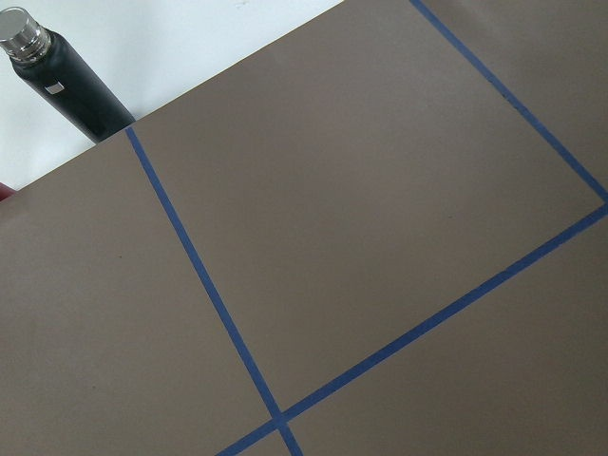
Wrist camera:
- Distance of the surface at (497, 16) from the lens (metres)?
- Seen from the camera, the surface at (497, 16) lies at a depth of 0.544 m.
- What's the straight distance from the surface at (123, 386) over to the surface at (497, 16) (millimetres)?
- The distance from the surface at (123, 386) to the surface at (497, 16) is 609 mm.
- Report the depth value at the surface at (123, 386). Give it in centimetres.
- Relative to the camera, the surface at (123, 386) sits at a depth of 46.0 cm.
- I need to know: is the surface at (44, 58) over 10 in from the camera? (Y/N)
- Y
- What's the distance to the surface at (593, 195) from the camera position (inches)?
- From the viewpoint of this photo, the surface at (593, 195) is 18.0 in away.
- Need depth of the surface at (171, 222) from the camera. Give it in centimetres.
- From the viewpoint of this photo, the surface at (171, 222) is 51.4 cm away.
